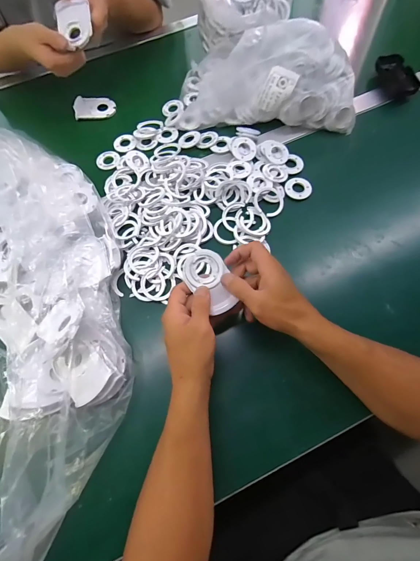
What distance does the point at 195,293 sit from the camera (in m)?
0.356

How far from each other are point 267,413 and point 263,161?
1.354ft

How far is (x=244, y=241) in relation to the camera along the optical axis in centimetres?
44.4

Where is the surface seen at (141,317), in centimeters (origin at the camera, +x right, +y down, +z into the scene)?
(-10.3, 5.6, 42.6)

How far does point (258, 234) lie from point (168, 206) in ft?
0.503

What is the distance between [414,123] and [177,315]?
59.9 centimetres

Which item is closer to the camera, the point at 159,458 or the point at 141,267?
the point at 159,458

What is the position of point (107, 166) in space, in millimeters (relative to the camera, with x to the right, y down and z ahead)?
(-193, -215, 535)

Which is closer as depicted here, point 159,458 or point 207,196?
point 159,458

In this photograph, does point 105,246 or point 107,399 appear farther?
point 105,246

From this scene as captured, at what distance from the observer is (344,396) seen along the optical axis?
1.173ft

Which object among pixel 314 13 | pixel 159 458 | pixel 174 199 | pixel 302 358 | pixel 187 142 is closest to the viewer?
pixel 159 458

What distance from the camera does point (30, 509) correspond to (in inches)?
11.51

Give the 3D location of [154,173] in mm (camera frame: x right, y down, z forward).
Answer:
(-99, -190, 506)

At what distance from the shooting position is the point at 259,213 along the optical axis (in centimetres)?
46.9

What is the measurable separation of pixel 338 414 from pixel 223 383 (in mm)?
146

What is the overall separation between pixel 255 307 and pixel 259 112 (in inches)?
15.57

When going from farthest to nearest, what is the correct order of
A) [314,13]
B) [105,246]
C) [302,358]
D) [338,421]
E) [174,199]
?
[314,13] > [174,199] > [105,246] > [302,358] > [338,421]

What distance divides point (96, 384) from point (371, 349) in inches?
12.94

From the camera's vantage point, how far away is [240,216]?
46.3 cm

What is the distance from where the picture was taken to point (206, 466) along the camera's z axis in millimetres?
310

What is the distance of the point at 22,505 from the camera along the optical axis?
28.6 cm

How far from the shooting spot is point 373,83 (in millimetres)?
609
